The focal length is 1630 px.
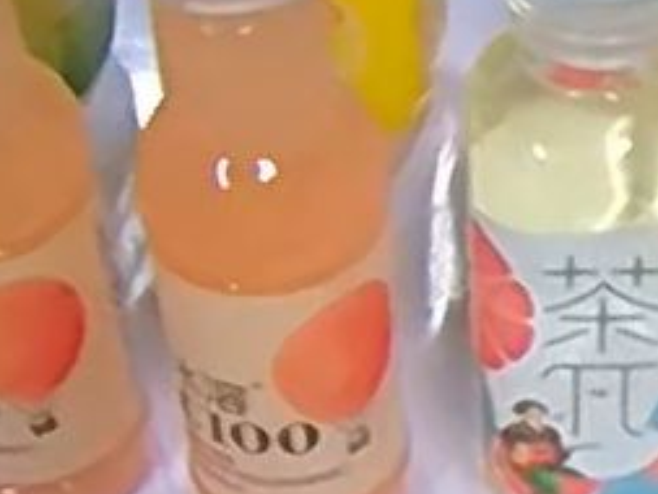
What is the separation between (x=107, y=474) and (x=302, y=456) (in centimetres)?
7.1

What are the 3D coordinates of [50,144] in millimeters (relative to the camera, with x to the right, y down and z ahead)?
(-70, -26, 408)

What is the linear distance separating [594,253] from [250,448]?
0.110 meters

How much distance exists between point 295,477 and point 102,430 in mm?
62

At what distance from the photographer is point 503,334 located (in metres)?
0.402

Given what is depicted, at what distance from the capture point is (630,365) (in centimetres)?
40.0

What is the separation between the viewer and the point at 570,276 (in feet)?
1.255

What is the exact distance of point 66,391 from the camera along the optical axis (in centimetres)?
44.9

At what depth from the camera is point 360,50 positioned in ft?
1.845

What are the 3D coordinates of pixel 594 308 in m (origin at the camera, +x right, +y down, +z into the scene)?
(0.062, 0.014, 0.388)

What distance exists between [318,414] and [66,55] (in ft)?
0.797

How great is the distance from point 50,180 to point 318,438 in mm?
97

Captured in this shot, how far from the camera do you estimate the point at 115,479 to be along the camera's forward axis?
47.7 cm

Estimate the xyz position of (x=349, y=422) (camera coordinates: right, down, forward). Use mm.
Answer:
(5, 46, 433)

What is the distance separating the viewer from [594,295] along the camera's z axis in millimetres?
385

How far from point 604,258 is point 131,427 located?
161mm

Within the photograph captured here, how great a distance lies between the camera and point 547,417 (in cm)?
41.5

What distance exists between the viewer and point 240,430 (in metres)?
0.428
